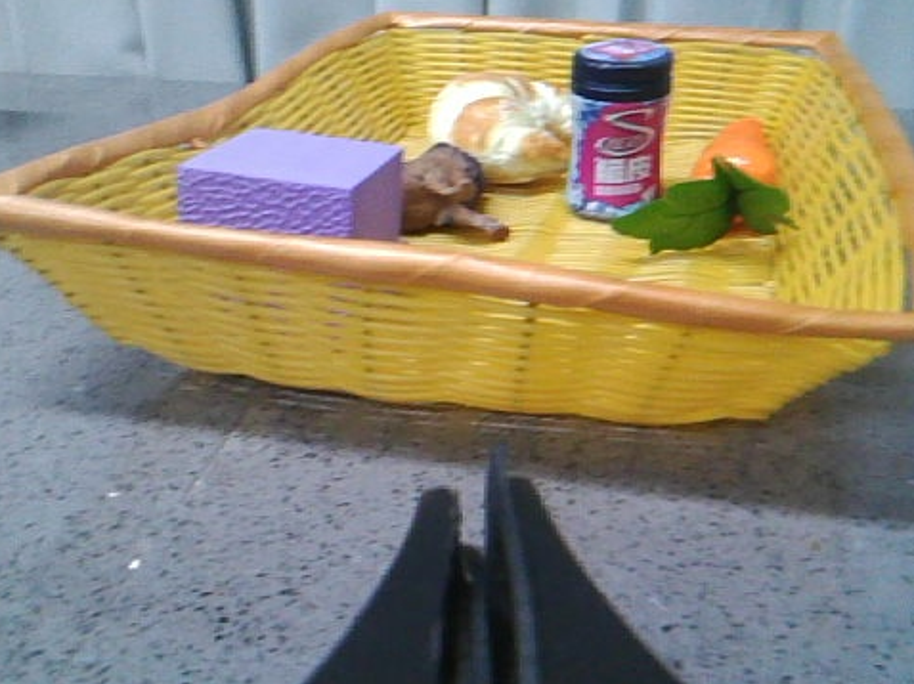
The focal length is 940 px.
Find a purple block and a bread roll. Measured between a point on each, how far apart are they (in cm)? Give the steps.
Purple block: pixel (266, 178), depth: about 30.3 cm
Bread roll: pixel (509, 119), depth: about 48.3 cm
Gap in the image plane: about 10.2 cm
Depth gap = 48.3 - 30.3 = 18.0 cm
Distance = sqrt(gap in the image plane^2 + depth gap^2) = sqrt(10.2^2 + 18.0^2) = 20.7 cm
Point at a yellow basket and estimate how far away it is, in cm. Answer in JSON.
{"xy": [555, 320], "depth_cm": 24.5}
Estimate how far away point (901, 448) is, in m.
0.30
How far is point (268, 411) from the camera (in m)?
0.31
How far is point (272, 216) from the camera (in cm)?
30.5
